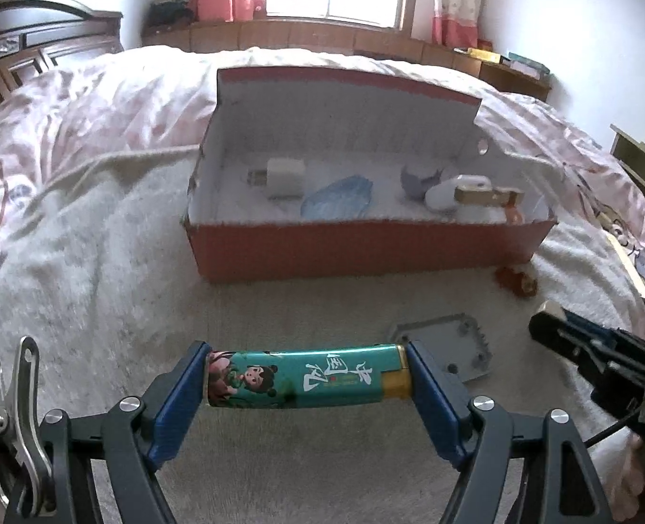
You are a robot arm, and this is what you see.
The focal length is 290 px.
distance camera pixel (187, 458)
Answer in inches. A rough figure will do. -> 4 inches.
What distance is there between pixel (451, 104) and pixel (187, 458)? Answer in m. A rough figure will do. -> 0.37 metres.
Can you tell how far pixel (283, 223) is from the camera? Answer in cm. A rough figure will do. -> 14 centimetres.
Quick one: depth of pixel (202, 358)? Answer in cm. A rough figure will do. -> 10 centimetres.
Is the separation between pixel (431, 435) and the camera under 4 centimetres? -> Nope.
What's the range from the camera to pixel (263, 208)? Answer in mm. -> 221 millimetres.
